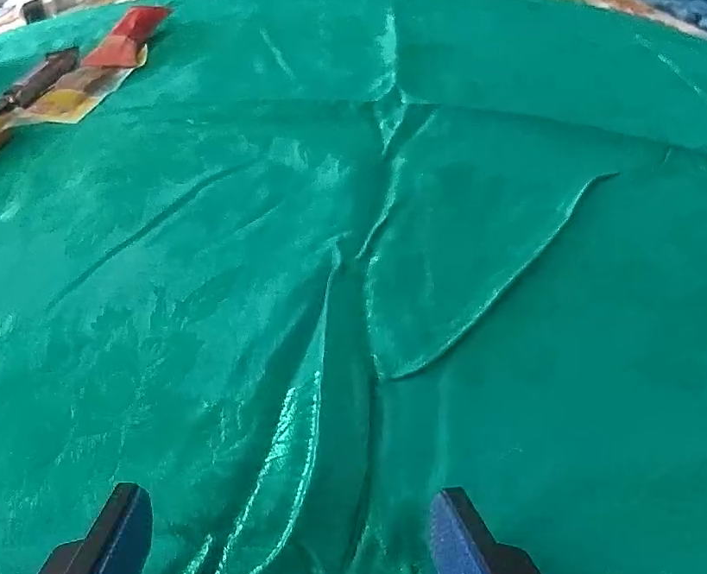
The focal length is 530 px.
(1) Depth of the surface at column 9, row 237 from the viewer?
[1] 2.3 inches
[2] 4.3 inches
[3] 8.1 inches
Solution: [3]
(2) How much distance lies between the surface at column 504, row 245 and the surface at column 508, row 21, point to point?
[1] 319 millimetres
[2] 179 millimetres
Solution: [1]
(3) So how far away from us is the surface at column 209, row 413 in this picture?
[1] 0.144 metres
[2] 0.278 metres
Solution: [1]
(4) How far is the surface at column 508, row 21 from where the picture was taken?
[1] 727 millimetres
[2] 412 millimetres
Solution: [2]
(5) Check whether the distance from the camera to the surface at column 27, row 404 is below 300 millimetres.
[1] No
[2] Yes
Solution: [2]
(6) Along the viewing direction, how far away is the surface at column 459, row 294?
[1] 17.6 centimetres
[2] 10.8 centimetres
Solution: [1]
